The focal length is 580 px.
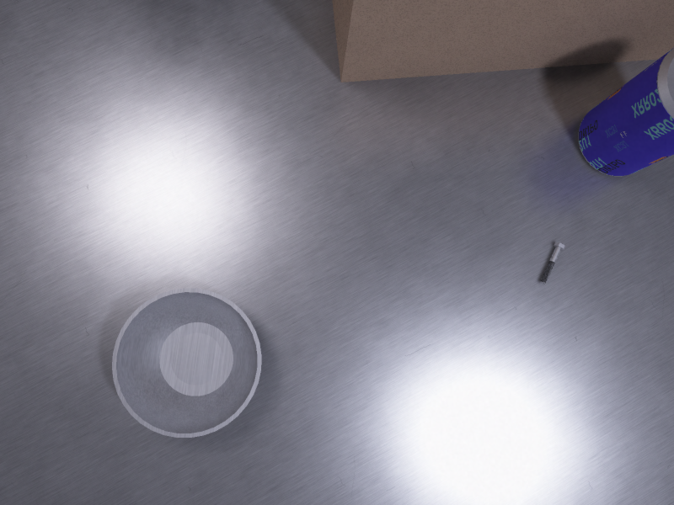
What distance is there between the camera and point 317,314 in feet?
1.558

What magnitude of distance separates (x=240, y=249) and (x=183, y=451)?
0.165 metres

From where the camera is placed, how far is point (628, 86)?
432mm

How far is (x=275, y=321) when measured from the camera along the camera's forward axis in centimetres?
47.2

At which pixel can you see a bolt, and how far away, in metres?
[552, 261], 0.486 metres

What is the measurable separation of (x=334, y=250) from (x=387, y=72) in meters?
0.157

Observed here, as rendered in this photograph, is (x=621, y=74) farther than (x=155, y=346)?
Yes

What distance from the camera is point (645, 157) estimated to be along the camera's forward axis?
17.61 inches

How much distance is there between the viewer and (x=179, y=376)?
45.9 cm

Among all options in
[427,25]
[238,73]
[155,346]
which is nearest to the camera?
[427,25]

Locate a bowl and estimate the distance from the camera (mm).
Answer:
(186,363), 460 mm

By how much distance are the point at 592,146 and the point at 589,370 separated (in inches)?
7.34

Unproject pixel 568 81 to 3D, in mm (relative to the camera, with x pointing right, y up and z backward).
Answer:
(204, 151, -513)

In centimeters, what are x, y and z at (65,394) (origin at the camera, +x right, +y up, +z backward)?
(-21.3, -11.1, -45.6)

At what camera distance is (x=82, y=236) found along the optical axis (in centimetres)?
47.2

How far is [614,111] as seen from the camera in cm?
44.4

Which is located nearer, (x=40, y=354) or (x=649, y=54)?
(x=40, y=354)

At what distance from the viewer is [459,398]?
1.552ft

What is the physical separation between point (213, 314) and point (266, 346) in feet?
0.164
